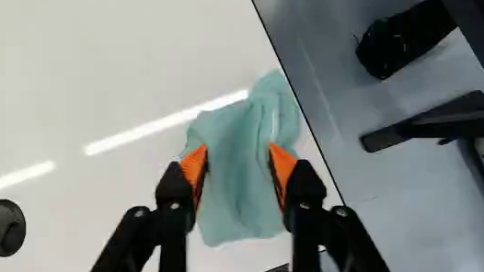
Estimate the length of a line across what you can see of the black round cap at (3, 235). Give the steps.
Physical size ≈ 8.9 cm
Endpoints: (3, 199), (3, 256)
Size in pixels = 256 - 199 = 57 px
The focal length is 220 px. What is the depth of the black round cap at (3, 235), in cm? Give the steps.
Depth = focal length · physical size / size in pixels = 220 · 8.9 / 57 = 34.4 cm
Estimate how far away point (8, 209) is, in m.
0.34
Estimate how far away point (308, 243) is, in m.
0.10
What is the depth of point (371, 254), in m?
0.10
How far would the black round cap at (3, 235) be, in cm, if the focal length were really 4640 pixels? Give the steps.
Depth = focal length · physical size / size in pixels = 4640 · 8.9 / 57 = 724.5 cm
